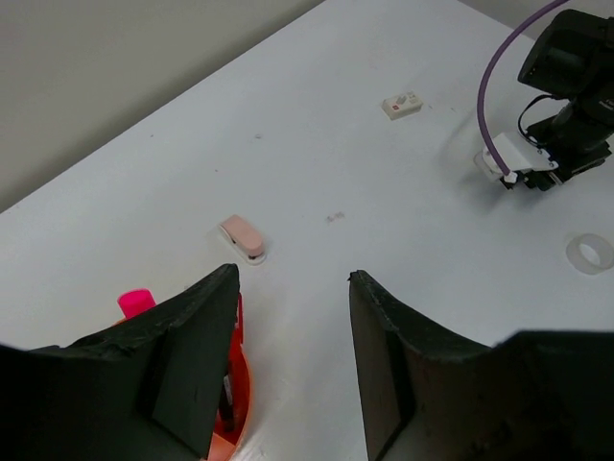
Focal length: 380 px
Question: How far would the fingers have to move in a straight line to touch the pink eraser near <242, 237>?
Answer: 29.1 centimetres

